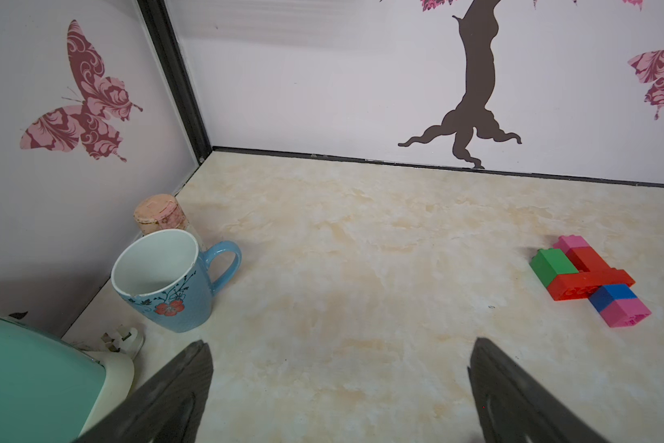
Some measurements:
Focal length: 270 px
Keeping the mug visible while masking the small blue brick at pixel (615,291), from which side of the image should a card slide in: left or right?
=> Right
Swinging the camera to the left, is the lime brick at pixel (550,262) lost from view later or earlier than the middle of the current shot?
=> Earlier
Would a gripper entering from the left border of the photo reach the small blue brick at pixel (615,291) sooner than one entering from the right border?
=> No
If a scanner swept across the photo starting from its left edge, which would it reach first, the mug or the lime brick at pixel (550,262)?
=> The mug
